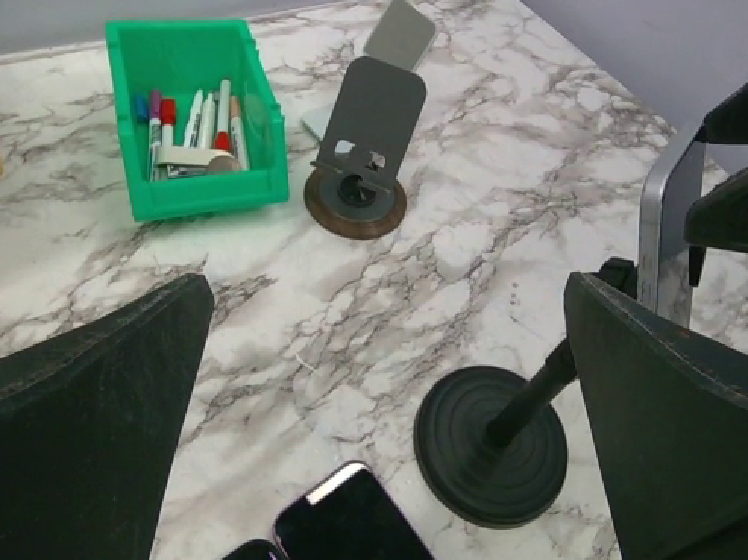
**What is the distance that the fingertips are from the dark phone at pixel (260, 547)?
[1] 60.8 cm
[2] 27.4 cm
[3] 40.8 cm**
[2] 27.4 cm

